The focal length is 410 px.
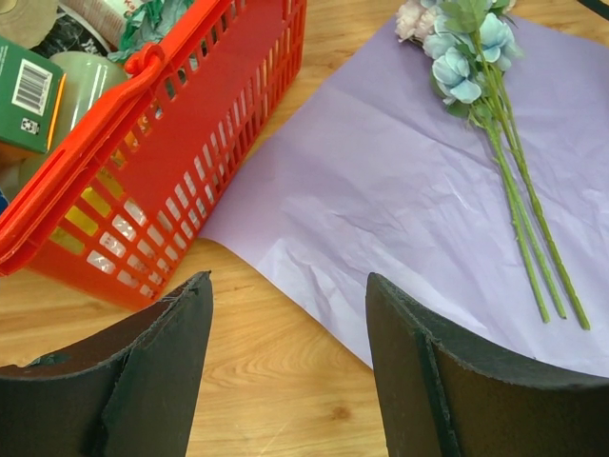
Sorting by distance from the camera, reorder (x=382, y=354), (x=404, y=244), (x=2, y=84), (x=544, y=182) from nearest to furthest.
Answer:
(x=382, y=354), (x=2, y=84), (x=404, y=244), (x=544, y=182)

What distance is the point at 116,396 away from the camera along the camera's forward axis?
6.4 cm

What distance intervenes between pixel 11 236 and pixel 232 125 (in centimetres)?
25.6

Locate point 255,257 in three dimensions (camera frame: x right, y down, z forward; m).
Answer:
(-0.048, 0.028, 0.397)

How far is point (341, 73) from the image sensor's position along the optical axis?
1.827 ft

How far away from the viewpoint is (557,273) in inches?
16.48

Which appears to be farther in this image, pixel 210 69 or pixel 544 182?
pixel 544 182

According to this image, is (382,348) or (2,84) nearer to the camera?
(382,348)

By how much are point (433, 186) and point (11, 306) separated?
18.73 inches

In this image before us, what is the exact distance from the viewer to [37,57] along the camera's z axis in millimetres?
302

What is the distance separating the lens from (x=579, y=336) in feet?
1.277

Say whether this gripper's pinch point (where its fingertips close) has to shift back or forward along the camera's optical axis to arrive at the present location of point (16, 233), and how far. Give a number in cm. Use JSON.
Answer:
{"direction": "forward", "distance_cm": 4.3}

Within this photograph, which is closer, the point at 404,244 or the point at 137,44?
the point at 137,44

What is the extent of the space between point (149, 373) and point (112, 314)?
15.00 inches

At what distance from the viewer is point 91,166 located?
22.5 centimetres

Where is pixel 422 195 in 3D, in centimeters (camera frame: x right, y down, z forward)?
(13.2, -3.7, 46.2)

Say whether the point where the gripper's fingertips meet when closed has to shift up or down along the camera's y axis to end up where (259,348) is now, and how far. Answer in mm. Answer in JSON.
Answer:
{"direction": "down", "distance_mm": 98}

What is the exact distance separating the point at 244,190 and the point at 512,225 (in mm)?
292

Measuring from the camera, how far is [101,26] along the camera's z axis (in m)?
0.406

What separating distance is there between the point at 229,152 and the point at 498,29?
33.3cm

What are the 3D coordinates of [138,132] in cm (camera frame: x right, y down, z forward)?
(-11.0, -6.4, 26.9)

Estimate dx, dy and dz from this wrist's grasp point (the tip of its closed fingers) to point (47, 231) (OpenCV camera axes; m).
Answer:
(-0.128, -0.017, 0.060)

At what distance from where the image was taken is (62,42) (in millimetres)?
390

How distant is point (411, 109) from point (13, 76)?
418 mm

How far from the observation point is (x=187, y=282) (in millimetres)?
134

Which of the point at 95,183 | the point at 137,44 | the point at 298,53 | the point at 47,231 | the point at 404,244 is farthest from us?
the point at 298,53

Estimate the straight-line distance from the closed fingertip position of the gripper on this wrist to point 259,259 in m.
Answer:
0.251
